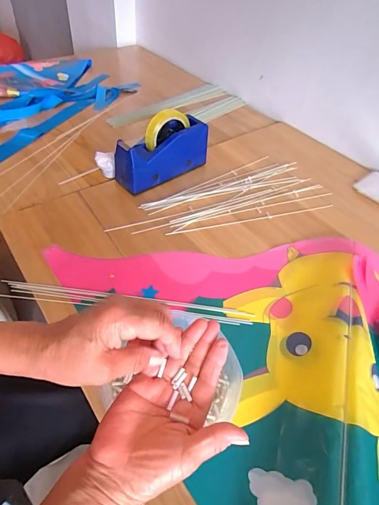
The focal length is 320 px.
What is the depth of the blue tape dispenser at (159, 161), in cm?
66.8
